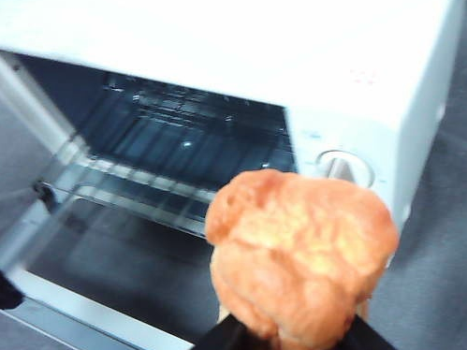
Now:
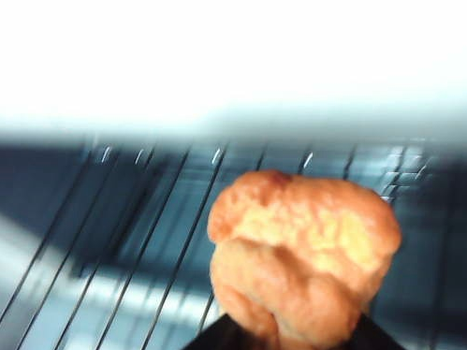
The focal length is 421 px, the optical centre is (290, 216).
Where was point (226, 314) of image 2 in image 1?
on the gripper
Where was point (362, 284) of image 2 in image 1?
moved
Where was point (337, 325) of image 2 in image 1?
moved
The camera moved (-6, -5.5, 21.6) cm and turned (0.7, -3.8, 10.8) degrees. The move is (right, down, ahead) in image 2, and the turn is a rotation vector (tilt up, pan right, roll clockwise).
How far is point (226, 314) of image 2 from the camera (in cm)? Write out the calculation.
Same point in image 1: it moves with the camera, so can't triangulate
Estimated depth ≈ 11.2 cm
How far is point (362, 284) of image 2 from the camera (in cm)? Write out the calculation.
Same point in image 1: it moved, so can't triangulate
Estimated depth ≈ 9.9 cm
